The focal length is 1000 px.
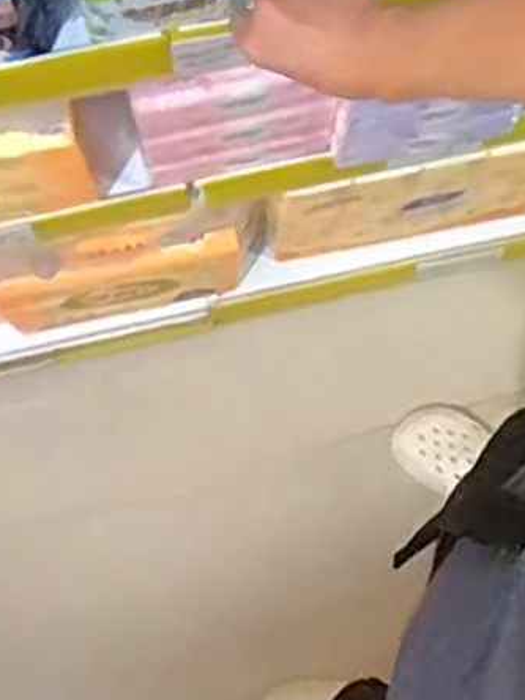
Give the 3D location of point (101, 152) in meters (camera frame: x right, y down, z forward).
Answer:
(-0.148, -0.182, 0.909)

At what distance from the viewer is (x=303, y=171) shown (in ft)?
3.048

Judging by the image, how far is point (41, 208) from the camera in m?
0.889

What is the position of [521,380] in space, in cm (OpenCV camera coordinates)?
(34.0, 3.7, 133.3)

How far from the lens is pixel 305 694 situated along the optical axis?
1271 mm

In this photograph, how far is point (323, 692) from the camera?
1266 millimetres

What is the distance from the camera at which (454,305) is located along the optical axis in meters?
1.346

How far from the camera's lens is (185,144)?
838 mm

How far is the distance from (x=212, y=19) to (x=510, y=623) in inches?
16.20

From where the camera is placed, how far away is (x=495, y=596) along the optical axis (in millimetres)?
399

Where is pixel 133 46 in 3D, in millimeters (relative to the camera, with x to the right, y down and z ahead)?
(-83, -194, 621)

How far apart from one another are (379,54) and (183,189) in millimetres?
444

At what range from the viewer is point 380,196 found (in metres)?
1.035

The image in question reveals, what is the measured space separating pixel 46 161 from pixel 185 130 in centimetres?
11.6

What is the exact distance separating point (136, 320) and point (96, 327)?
1.88 inches
